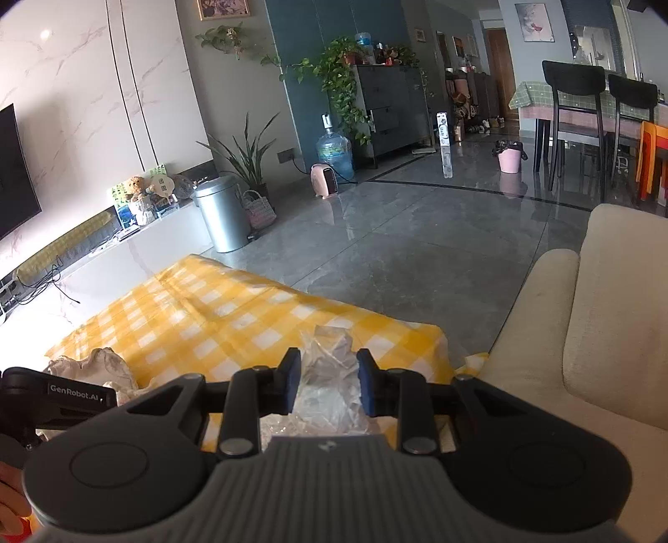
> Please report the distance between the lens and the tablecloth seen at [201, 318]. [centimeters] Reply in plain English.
The z-distance from the camera to the tablecloth seen at [201, 318] is 40.8 cm.
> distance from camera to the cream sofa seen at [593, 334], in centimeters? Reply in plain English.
The cream sofa seen at [593, 334] appears at a camera distance of 22.6 cm.
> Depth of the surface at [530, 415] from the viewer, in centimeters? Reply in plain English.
From the viewpoint of this photo, the surface at [530, 415] is 5.9 cm away.
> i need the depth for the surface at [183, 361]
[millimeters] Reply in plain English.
Seen from the camera, the surface at [183, 361] lies at a depth of 337 mm.
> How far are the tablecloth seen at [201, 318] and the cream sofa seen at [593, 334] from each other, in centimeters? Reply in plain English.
A straight line from the tablecloth seen at [201, 318] to the cream sofa seen at [593, 334] would be 47.7 cm long.
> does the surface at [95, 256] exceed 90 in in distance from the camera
No.
